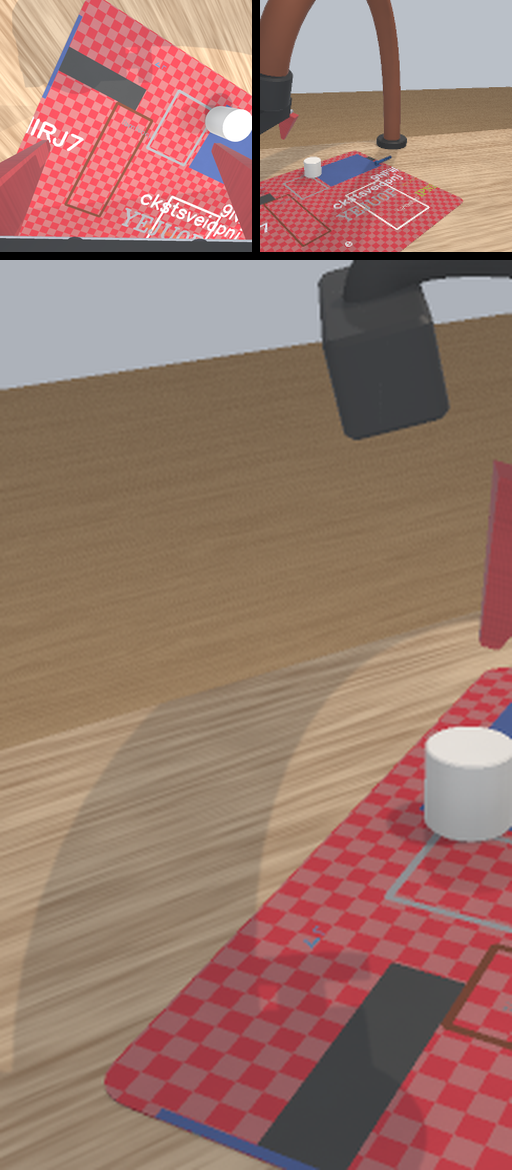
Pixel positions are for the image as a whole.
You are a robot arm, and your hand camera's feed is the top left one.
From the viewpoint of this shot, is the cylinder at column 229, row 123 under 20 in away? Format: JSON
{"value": true}
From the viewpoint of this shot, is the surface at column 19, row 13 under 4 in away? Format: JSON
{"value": false}
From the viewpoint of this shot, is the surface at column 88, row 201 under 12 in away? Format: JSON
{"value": true}
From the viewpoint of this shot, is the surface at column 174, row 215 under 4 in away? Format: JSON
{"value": false}
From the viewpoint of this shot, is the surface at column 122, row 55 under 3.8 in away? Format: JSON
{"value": false}
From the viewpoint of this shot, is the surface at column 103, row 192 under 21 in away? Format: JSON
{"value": true}
